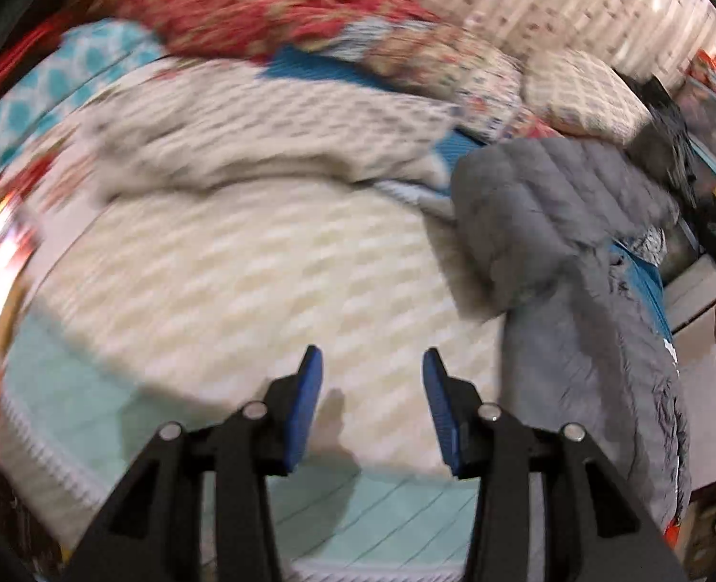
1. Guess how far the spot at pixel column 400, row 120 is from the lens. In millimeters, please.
Approx. 310 mm
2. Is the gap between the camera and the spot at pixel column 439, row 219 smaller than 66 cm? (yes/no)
Yes
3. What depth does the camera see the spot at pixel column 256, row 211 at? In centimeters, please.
Approx. 24.7 cm
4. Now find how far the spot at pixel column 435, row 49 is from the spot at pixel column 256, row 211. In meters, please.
Approx. 0.515 m
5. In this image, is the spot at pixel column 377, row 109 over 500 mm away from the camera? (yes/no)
No
